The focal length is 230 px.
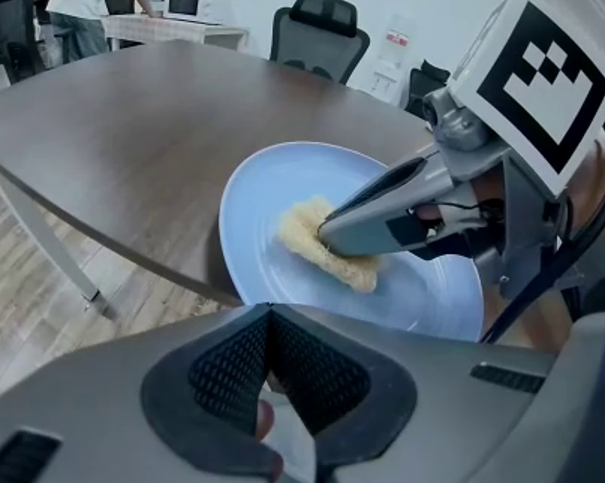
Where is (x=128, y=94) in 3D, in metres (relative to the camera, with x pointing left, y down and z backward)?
(0.282, -0.232, -0.250)

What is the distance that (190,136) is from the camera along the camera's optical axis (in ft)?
0.79

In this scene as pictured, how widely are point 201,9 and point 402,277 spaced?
7.005 feet

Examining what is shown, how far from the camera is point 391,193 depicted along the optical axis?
5.36 inches

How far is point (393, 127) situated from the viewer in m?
0.53

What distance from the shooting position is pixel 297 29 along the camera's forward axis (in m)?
0.91

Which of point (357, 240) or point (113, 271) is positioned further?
point (113, 271)

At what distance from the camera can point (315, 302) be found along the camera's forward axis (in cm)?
17.4

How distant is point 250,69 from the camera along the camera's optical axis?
50.4cm

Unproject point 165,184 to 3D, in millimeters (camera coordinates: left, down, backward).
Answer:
(130, -51, -185)

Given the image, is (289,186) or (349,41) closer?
(289,186)

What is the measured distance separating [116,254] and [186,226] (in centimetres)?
101.1

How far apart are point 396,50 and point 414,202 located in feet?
8.85

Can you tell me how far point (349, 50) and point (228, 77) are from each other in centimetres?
98.2

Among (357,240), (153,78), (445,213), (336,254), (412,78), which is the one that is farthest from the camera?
(412,78)

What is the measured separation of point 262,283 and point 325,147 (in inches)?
7.10

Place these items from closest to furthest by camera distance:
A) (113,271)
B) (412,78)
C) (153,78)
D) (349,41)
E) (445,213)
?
1. (445,213)
2. (153,78)
3. (113,271)
4. (349,41)
5. (412,78)

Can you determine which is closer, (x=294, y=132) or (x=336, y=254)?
(x=336, y=254)

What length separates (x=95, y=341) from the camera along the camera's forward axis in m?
0.64

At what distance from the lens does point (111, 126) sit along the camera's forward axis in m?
0.20

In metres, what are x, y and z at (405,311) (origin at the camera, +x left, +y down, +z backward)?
(-0.090, 0.063, -0.196)

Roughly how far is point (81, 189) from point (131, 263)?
3.023 feet

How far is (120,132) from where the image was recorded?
19.9cm
